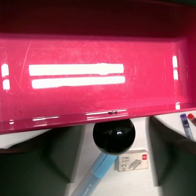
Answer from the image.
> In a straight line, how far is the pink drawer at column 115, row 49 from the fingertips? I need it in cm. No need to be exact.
The pink drawer at column 115, row 49 is located 6 cm from the end effector's fingertips.
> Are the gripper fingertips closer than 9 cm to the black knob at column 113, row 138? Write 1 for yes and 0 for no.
1
